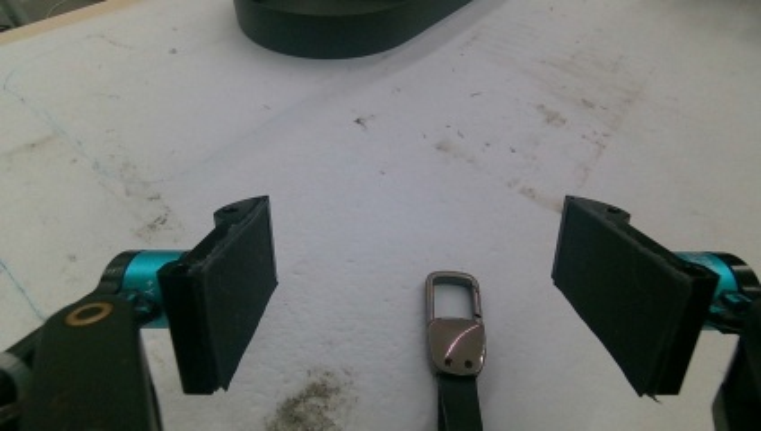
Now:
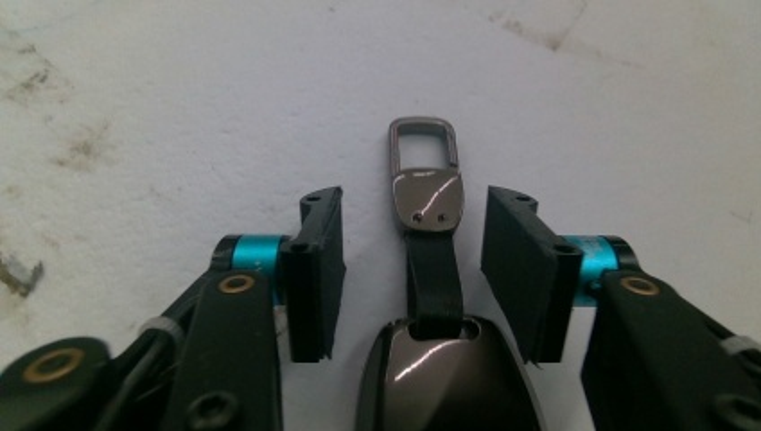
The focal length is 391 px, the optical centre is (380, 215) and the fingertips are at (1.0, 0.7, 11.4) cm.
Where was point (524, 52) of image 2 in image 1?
[537, 215]
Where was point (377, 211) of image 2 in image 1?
[414, 350]
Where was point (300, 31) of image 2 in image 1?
[357, 190]
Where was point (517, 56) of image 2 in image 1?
[531, 218]
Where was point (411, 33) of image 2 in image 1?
[445, 195]
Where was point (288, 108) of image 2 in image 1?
[345, 255]
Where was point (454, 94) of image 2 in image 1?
[479, 250]
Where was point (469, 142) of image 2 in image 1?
[491, 293]
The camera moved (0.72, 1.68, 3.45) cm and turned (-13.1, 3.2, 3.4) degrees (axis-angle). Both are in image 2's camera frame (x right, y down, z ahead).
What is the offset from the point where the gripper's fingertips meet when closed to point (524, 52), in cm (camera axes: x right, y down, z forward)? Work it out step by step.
Same point in image 1: (537, 215)
Lens distortion: small
With the camera's turn undone = (537, 215) rotated by (13.1, -3.2, -3.4) degrees = (513, 116)
Parallax in y = 116 − 52 = 64 px
Pixels from centre = 116 − 215 = -99 px
Depth = (focal length × move down − pixels from centre × move ahead) / parallax = (391 × 1.68 − (-99) × 3.45) / 64 = (656.88 − (-341.55)) / 64 = 998.43 / 64 = 15.6 cm
Right of the camera = (x − centre x) × depth / focal length = (524 − 380) × 15.6 / 391 = 5.7 cm
Down from the camera = (y − centre y) × depth / focal length = (52 − 215) × 15.6 / 391 = -6.5 cm
From the fingertips = (right, down, depth) − fingertips = (5.7, -6.5, 15.6) − (1.0, 0.7, 11.4) = (4.7, -7.2, 4.2) cm
Would closing now pinch that exact spot? no
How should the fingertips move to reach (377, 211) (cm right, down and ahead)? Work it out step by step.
Same point in image 1: (414, 350)
Lens distortion: small
With the camera's turn undone = (414, 350) rotated by (13.1, -3.2, -3.4) degrees = (396, 254)
Parallax in y = 254 − 211 = 43 px
Pixels from centre = 254 − 215 = 39 px
Depth = (focal length × move down − pixels from centre × move ahead) / parallax = (391 × 1.68 − 39 × 3.45) / 43 = (656.88 − 134.55) / 43 = 522.33 / 43 = 12.1 cm
Right of the camera = (x − centre x) × depth / focal length = (377 − 380) × 12.1 / 391 = -0.1 cm
Down from the camera = (y − centre y) × depth / focal length = (211 − 215) × 12.1 / 391 = -0.1 cm
From the fingertips = (right, down, depth) − fingertips = (-0.1, -0.1, 12.1) − (1.0, 0.7, 11.4) = (-1.1, -0.8, 0.7) cm
Would closing now pinch that exact spot? maybe
